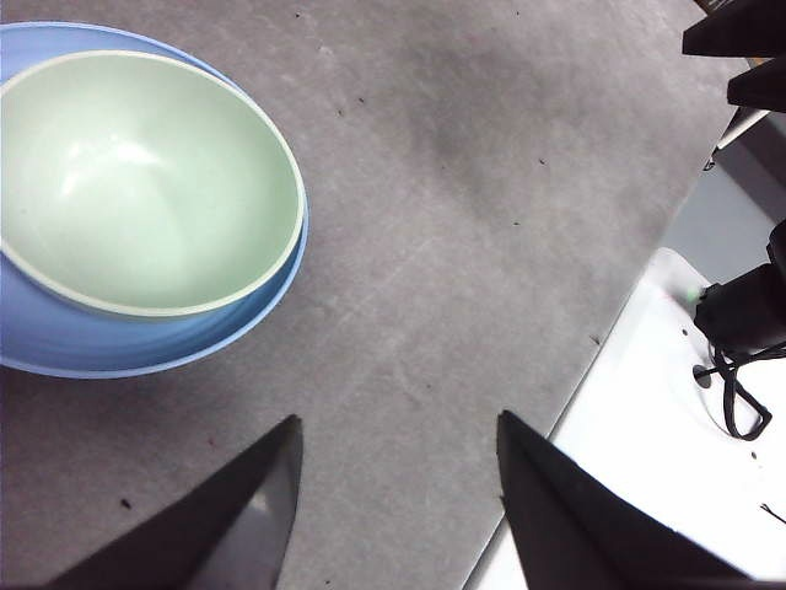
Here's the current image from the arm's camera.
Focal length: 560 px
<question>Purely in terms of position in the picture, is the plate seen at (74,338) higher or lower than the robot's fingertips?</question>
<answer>higher</answer>
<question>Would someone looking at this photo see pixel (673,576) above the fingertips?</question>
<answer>no</answer>
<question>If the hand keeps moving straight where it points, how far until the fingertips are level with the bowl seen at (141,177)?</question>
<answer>about 19.2 centimetres</answer>
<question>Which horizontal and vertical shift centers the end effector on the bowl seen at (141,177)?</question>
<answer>13.7 centimetres to the left and 2.6 centimetres up</answer>
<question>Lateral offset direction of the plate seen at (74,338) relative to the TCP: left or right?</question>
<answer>left</answer>
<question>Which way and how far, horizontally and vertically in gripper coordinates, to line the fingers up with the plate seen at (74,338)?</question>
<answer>13.8 centimetres to the left and 2.8 centimetres down</answer>
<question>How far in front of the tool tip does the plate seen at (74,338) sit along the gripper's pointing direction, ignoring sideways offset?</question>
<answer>about 10.8 centimetres</answer>
